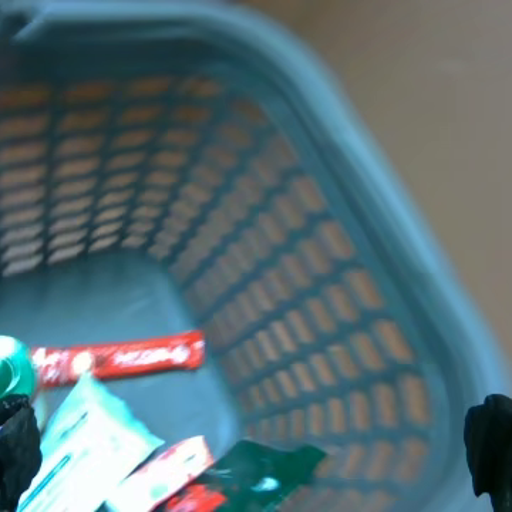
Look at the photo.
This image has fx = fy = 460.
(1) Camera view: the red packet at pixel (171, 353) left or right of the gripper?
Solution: The answer is left.
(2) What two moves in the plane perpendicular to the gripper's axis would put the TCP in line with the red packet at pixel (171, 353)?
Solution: Move 3.1 inches to the left and 7.3 inches down.
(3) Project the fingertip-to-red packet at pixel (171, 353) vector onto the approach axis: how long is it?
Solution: Around 10.3 inches to go.
